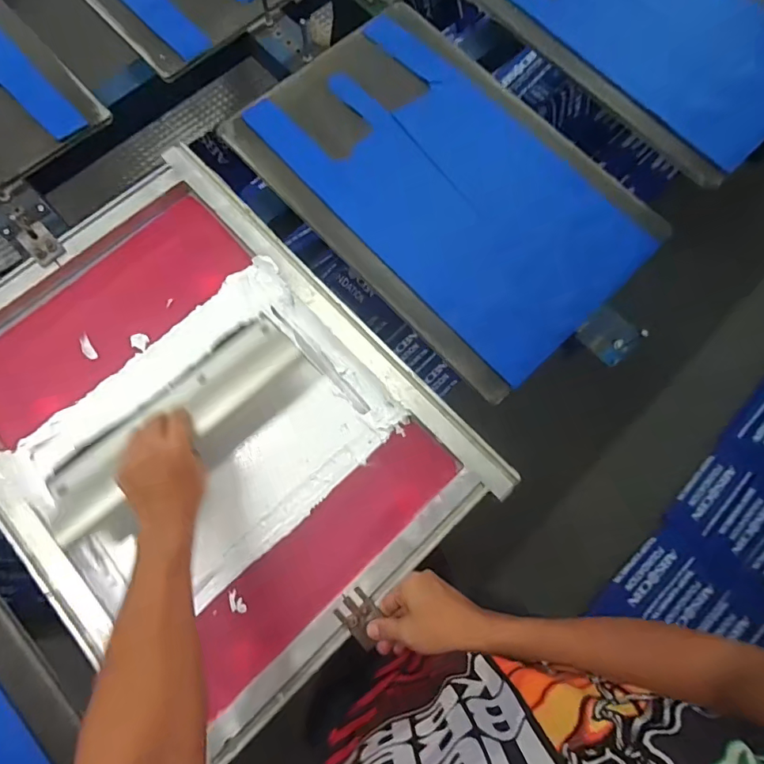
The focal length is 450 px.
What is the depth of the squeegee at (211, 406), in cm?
55.0
